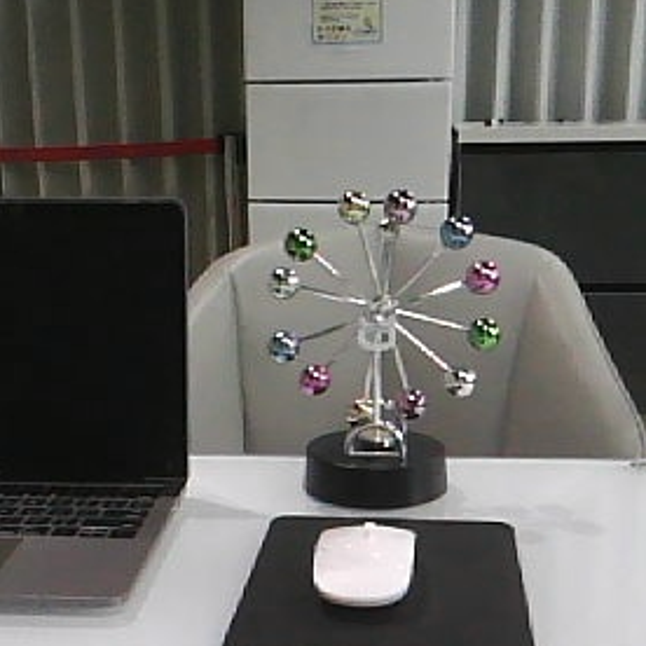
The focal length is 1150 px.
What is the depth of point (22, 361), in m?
0.84
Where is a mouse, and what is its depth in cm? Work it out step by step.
Location: (366, 562)
Opposite edges: (313, 559), (411, 569)
Size in the image = √((411 - 313)² + (569 - 559)²) = 99 px
True size ≈ 5.7 cm
Distance = focal length · true size / size in the image = 1150 · 5.7 / 99 = 66.2 cm
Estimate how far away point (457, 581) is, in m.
0.69
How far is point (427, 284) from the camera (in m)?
1.10
